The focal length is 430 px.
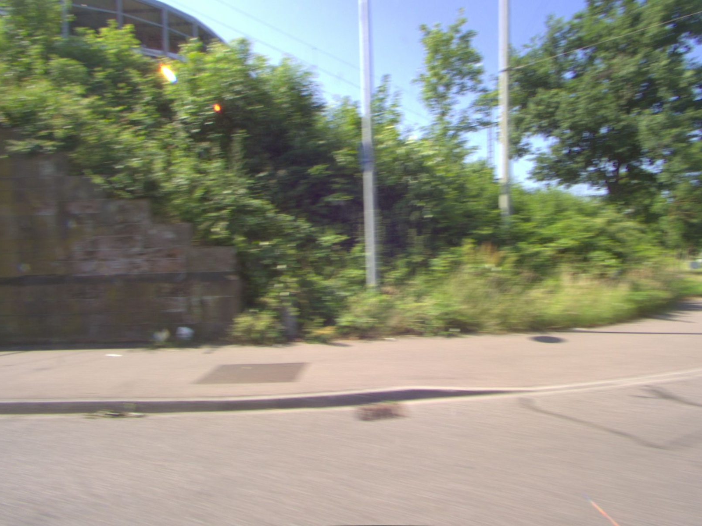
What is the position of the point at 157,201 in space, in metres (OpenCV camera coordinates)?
(-3.57, -1.10, 8.25)

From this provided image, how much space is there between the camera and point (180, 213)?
8237 millimetres

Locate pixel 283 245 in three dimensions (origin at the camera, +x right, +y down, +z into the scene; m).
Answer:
(-1.37, -0.35, 8.96)

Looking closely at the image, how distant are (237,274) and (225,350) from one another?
139 centimetres

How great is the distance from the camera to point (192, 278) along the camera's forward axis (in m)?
7.92

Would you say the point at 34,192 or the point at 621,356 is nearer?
the point at 621,356

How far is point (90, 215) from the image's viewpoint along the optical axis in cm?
813

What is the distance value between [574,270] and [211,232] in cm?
867

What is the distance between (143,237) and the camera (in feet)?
26.5

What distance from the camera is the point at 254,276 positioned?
26.2 feet

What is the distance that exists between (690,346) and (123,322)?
9924 mm

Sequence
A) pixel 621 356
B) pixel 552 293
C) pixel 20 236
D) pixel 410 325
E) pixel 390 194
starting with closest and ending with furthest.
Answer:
pixel 621 356, pixel 410 325, pixel 20 236, pixel 552 293, pixel 390 194

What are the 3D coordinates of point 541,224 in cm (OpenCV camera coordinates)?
(590, -114, 1302)

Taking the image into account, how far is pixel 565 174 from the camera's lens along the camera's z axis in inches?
1236

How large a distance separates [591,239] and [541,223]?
1.59m

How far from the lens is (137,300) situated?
26.2 feet

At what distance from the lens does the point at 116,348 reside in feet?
25.8

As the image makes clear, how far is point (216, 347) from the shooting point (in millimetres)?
7604

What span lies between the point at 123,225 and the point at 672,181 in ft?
93.0

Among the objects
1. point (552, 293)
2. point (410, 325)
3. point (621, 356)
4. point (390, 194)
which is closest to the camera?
point (621, 356)

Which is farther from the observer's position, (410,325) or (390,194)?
(390,194)

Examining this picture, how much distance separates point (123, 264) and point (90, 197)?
1.32 m

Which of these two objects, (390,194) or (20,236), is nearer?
(20,236)
